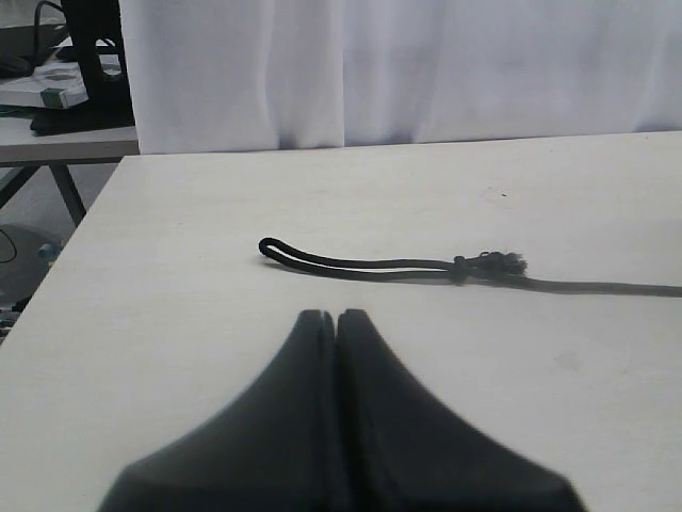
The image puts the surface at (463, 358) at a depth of 0.37 metres.
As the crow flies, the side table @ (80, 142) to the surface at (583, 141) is 0.67 metres.
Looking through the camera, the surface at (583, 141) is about 0.69 metres away.
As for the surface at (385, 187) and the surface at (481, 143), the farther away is the surface at (481, 143).
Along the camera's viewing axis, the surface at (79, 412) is 0.34 metres out.
